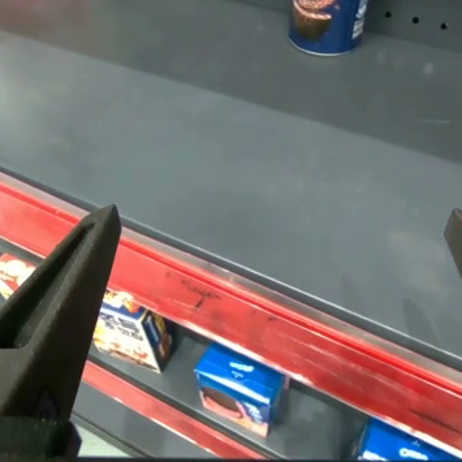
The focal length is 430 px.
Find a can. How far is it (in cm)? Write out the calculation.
Position in the image: (328, 20)
Opposite edges: (290, 27), (362, 27)
Size in the image = 362 - 290 = 72 px
Real size ≈ 6.4 cm
Distance = focal length · real size / size in the image = 430 · 6.4 / 72 = 38.2 cm
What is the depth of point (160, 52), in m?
0.380
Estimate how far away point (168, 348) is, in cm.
59.3
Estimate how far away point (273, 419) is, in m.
0.548
